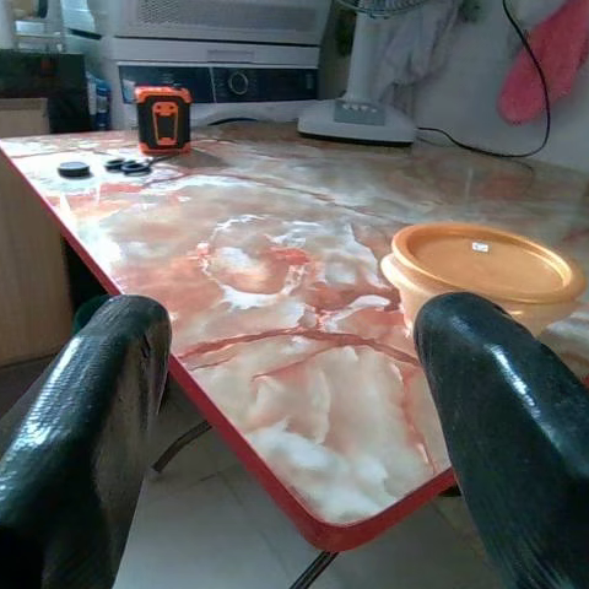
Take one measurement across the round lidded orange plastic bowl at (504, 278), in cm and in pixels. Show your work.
Physical size ≈ 12.5 cm
Edge pixels: (386, 277), (584, 279)
Size in the image = √((584 - 386)² + (279 - 277)²) = 198 px
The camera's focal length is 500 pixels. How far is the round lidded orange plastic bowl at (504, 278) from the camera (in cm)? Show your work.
Distance from the camera = focal length · physical size / size in the image = 500 · 12.5 / 198 = 31.6 cm
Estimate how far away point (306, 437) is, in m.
0.26
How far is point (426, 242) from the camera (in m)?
0.37
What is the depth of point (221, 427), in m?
0.28
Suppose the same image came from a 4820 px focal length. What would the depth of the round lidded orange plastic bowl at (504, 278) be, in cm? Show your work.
Distance from the camera = focal length · physical size / size in the image = 4820 · 12.5 / 198 = 304.3 cm
